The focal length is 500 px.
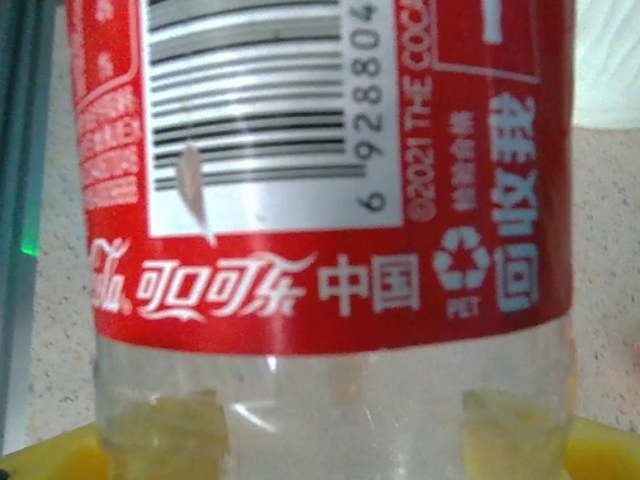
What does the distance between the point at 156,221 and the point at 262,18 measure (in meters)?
0.02

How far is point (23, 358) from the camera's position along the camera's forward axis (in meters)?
0.31

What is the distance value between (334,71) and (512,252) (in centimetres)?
2.9

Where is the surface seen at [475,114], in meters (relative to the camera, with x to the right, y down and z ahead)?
(0.017, -0.014, 0.054)

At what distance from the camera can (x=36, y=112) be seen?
40.8cm

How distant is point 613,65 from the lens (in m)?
0.28

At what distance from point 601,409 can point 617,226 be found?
0.12 m

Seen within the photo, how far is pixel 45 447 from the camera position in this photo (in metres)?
0.07

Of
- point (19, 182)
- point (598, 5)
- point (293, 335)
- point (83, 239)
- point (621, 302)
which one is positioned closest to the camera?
point (293, 335)

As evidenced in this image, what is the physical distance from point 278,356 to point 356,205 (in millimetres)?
17

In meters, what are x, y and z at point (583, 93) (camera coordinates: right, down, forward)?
(0.167, -0.093, 0.306)

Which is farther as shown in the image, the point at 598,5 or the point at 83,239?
the point at 83,239

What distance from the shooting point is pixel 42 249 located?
0.33 metres

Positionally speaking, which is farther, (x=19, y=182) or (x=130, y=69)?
(x=19, y=182)

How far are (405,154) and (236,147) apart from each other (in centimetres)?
1.7

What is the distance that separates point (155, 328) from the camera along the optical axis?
5.6 centimetres

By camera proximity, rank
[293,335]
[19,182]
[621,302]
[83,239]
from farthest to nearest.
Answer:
[19,182], [83,239], [621,302], [293,335]

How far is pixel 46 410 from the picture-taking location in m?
0.28

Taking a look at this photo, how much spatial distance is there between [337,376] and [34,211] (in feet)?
1.21

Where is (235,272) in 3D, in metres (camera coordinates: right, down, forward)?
(-0.009, 0.003, 0.051)

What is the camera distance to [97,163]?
61 mm

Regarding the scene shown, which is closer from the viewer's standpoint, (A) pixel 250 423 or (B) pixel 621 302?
(A) pixel 250 423

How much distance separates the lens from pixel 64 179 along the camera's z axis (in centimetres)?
35.9
